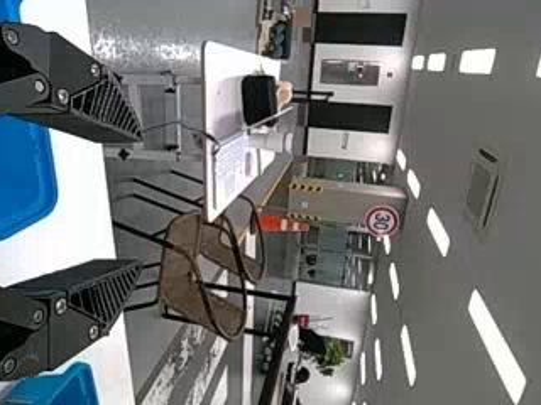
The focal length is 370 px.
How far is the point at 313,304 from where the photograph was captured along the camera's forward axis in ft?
37.777

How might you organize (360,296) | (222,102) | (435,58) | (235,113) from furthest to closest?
(360,296) → (435,58) → (235,113) → (222,102)

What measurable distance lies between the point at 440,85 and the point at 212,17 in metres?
4.957

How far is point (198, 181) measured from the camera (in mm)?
2585

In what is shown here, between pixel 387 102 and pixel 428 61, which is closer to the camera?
pixel 428 61

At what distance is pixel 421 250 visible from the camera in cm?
649.3

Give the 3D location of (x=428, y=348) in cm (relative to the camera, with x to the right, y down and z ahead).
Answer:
(235.1, 218.3, 547.7)

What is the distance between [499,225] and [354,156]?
6.177 metres

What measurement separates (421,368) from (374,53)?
6.566 metres

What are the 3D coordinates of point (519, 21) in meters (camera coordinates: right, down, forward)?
(2.522, -1.844, 3.717)

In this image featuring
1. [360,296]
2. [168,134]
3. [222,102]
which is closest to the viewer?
[222,102]

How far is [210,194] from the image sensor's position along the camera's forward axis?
1.247 meters

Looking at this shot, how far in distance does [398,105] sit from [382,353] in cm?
581.2

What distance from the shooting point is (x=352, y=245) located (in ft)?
38.309

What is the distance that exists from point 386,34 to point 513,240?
627.2 centimetres

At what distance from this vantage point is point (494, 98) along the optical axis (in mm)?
4110

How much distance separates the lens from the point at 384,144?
367.24 inches

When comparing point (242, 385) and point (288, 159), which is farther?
point (288, 159)

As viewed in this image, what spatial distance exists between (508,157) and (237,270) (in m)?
3.074

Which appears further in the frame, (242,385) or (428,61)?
(428,61)

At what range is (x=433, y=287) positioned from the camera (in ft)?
18.229

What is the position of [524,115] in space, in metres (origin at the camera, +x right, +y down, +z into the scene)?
(2.351, -0.807, 3.403)

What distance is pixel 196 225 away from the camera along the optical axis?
1924 millimetres
